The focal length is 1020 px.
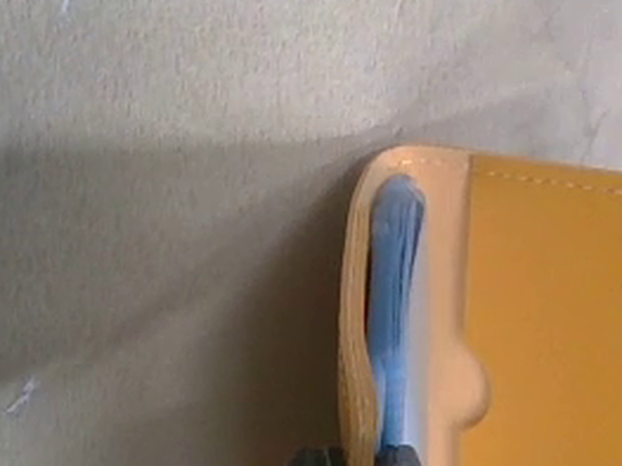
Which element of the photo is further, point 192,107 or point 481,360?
point 481,360

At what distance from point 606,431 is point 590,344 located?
0.019 m

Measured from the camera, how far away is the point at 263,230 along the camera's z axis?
0.185 m

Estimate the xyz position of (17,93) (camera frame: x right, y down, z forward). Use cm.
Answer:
(-4.0, -1.9, 14.6)

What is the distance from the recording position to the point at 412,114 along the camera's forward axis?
205 millimetres

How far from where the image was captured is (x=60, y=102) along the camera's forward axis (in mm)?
150

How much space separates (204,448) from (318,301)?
0.036 metres

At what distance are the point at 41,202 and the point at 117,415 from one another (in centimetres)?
4.1

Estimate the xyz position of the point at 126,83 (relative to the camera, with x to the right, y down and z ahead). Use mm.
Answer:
(-27, -22, 157)

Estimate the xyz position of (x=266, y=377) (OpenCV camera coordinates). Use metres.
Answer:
(-0.008, 0.028, 0.196)

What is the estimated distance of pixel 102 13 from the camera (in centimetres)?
15.1

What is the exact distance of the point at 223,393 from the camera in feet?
0.619

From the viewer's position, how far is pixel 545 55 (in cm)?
23.2

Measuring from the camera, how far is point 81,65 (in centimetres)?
15.1

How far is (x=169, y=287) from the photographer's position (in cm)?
17.3

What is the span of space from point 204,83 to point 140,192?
0.067 ft

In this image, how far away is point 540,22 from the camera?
0.228 meters

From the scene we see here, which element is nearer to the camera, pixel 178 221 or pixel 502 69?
pixel 178 221

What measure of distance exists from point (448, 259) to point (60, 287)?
81 mm

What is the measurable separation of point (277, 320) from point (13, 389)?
0.176 ft
